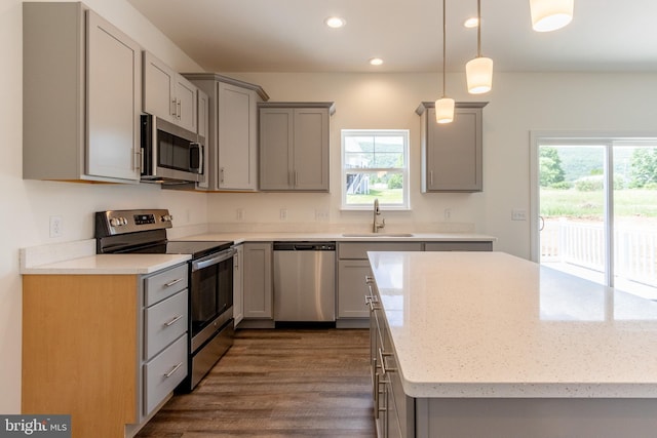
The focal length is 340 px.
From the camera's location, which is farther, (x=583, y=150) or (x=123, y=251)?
(x=583, y=150)

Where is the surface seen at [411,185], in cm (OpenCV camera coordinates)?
(96, -39, 396)

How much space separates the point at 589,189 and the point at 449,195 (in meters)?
1.67

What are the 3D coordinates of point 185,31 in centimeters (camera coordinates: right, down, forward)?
(-127, -167, 303)

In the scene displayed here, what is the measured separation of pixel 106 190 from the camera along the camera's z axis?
2.29 meters

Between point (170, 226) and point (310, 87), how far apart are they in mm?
2184

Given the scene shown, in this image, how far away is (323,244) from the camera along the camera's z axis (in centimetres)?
339

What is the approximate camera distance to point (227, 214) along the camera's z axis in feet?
12.9

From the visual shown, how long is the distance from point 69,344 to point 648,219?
5553mm

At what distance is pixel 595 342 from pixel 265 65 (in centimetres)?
376

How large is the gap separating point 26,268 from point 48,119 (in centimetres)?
76

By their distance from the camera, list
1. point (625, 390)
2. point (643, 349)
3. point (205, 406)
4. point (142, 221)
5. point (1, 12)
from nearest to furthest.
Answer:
point (625, 390)
point (643, 349)
point (1, 12)
point (205, 406)
point (142, 221)

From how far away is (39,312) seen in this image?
1.72m

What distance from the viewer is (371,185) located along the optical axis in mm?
4051

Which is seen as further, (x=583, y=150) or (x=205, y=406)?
(x=583, y=150)

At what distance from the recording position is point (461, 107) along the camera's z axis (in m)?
3.62

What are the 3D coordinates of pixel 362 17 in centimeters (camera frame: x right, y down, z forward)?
(28, -165, 281)

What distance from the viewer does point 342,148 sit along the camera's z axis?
157 inches

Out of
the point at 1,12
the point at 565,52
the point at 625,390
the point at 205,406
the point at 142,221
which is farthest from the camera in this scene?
the point at 565,52

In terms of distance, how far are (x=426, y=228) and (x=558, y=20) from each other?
2924 mm

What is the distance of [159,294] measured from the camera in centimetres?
188

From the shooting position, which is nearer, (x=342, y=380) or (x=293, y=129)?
(x=342, y=380)

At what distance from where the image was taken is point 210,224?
394cm
